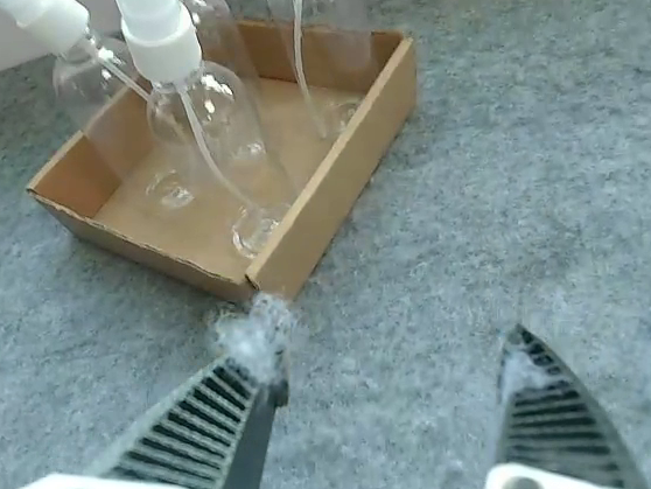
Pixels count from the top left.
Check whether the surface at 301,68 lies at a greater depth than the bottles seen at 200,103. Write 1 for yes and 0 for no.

1

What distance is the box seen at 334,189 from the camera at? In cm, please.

I'd say 23.4 centimetres.

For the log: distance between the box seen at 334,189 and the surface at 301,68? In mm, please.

It's about 70 millimetres.

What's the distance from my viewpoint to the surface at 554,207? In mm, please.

234 millimetres from the camera.

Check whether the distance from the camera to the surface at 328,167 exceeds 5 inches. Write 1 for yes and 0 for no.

1

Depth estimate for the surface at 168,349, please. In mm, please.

Looks like 239 millimetres.

